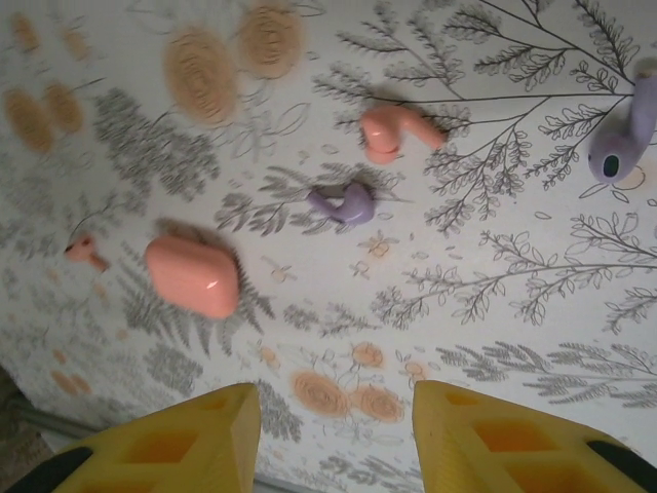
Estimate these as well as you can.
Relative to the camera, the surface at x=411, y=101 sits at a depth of 14.7 cm.
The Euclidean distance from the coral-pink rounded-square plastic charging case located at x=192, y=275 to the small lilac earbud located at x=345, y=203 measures 10.3 cm.
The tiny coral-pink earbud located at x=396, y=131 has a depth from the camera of 14.5 cm.
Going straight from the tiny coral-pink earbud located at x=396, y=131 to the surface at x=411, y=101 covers 1.3 cm.
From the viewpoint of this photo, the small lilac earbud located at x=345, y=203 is 16.7 cm away.
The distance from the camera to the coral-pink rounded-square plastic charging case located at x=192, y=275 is 21.9 cm.
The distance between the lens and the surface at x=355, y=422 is 25.5 cm.
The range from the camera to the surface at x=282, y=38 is 15.6 cm.
